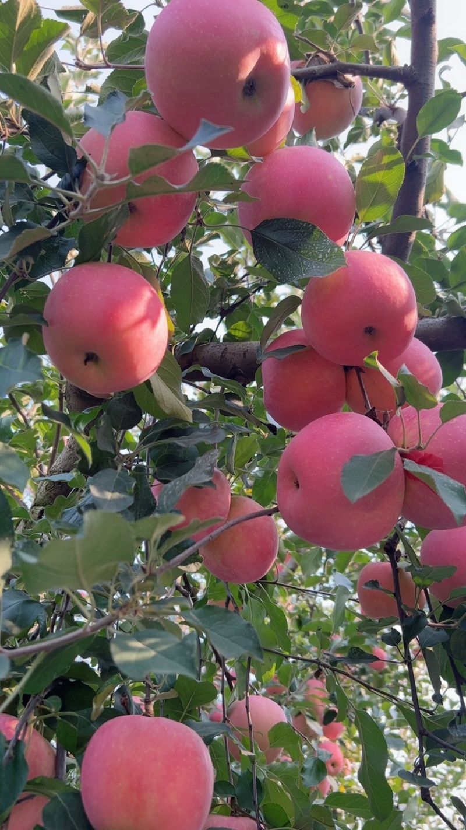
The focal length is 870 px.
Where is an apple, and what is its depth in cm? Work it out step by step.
Position in the image: (323, 484)
Edges: (325, 416), (348, 549)
Apparent size = sqrt((348 - 325)^2 + (549 - 416)^2) = 135 px
Actual size ≈ 8.0 cm
Depth = focal length * actual size / apparent size = 870 * 8.0 / 135 = 51.6 cm
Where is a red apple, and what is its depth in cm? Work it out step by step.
Position in the image: (147, 209)
Edges: (127, 113), (162, 244)
Apparent size = sqrt((162 - 127)^2 + (244 - 113)^2) = 136 px
Actual size ≈ 8.2 cm
Depth = focal length * actual size / apparent size = 870 * 8.2 / 136 = 52.5 cm
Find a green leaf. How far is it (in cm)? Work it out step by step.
Position in the image: (373, 765)
Edges: (364, 711), (382, 820)
Apparent size = sqrt((382 - 364)^2 + (820 - 711)^2) = 110 px
Actual size ≈ 8.5 cm
Depth = focal length * actual size / apparent size = 870 * 8.5 / 110 = 67.2 cm
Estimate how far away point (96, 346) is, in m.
0.491
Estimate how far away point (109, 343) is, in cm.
48.8
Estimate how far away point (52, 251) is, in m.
0.555
